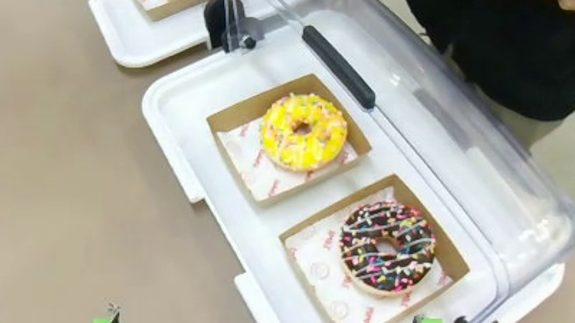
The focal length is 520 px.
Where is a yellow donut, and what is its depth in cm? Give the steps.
Pixel: (305, 128)
Edge pixels: (262, 133), (345, 133)
Apparent span = 345 − 262 = 83 px
True span ≈ 9.2 cm
Distance = focal length × true span ÷ apparent span = 520 × 9.2 ÷ 83 = 57.6 cm
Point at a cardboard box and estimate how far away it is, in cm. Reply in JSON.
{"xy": [235, 127], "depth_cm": 60.4}
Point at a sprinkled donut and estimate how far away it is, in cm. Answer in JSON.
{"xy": [385, 274], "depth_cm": 46.3}
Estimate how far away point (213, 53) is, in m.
0.679
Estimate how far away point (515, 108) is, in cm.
69.5
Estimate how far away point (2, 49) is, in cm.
74.9
